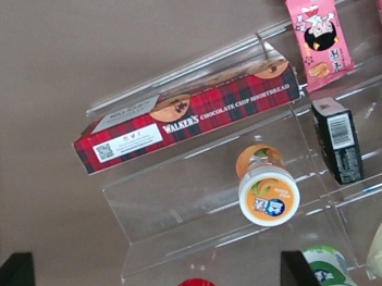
range to the red cookie box @ (183,123) = 17.0 inches
the red cookie box @ (183,123) grip opening = 1.8 inches
the red cookie box @ (183,123) max extent = 9.3 inches
